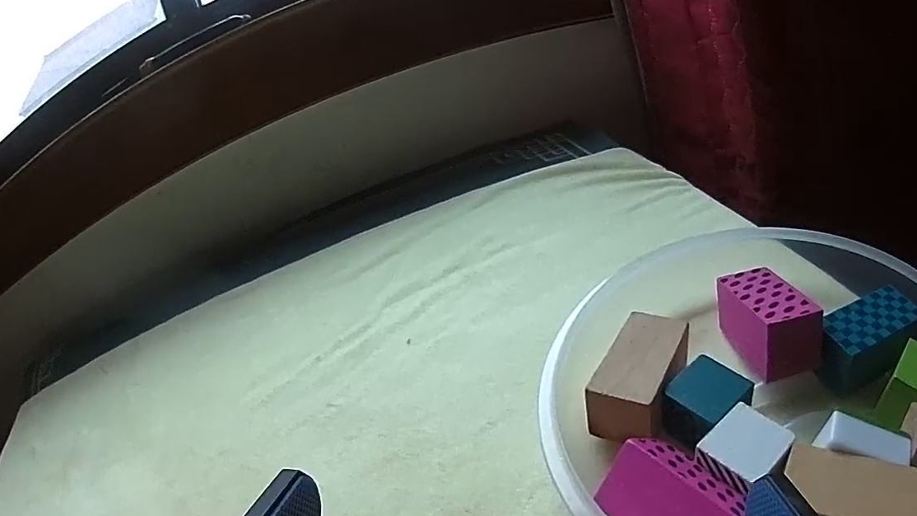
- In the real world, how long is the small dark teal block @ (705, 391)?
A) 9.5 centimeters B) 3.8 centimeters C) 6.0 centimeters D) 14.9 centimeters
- B) 3.8 centimeters
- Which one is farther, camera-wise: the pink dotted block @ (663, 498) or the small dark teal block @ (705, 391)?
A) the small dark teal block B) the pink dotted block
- A) the small dark teal block
